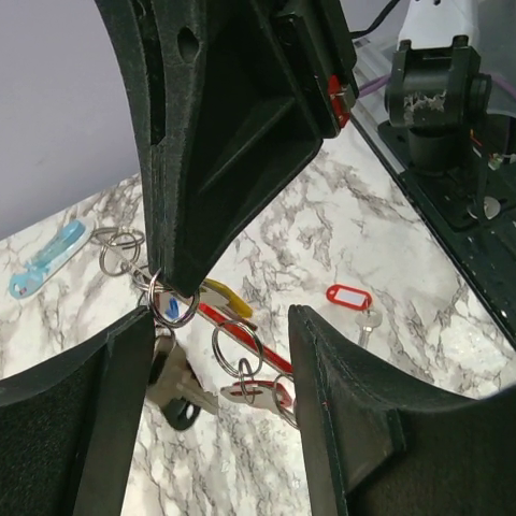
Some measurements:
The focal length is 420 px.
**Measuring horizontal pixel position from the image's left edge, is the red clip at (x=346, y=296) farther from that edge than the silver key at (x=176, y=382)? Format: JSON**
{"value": "yes"}

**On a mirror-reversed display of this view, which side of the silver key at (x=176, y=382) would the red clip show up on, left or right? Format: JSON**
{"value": "left"}

